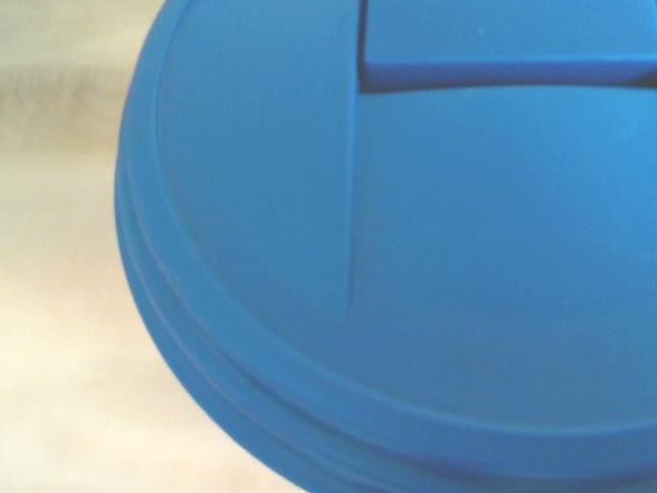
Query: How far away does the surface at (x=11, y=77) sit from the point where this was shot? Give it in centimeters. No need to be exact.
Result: 39cm.
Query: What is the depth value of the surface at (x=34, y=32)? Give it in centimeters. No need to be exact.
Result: 40cm.
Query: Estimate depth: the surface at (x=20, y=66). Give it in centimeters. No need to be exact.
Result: 39cm.
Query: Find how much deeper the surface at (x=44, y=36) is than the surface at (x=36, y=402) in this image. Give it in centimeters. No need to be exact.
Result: 5cm.
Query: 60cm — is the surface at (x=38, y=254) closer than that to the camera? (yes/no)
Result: Yes.
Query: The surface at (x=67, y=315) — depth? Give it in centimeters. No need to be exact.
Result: 35cm.
